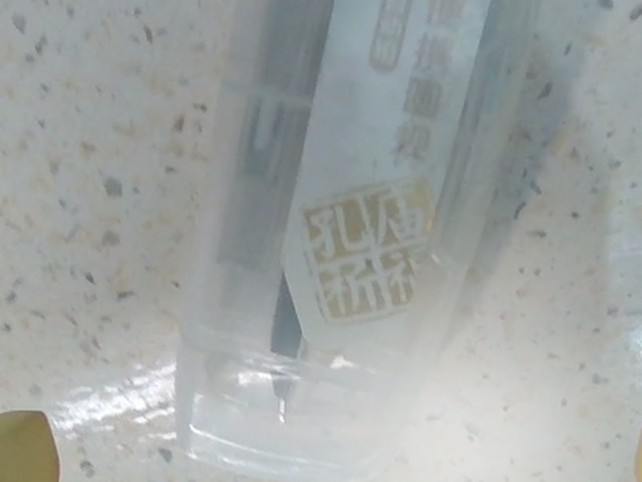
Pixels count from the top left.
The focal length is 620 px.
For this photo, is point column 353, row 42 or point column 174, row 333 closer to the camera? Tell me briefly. Going with point column 353, row 42.
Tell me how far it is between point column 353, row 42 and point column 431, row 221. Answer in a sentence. That's roughly 1.2 inches.
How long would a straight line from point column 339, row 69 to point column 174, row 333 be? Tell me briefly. 2.5 inches or so.
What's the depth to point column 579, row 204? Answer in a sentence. I'd say 4.4 inches.
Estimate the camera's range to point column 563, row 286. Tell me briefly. Roughly 4.6 inches from the viewpoint.
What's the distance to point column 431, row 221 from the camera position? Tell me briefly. Close to 3.9 inches.
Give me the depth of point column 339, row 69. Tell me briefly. Close to 3.9 inches.
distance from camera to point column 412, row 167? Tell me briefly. Maybe 3.8 inches.
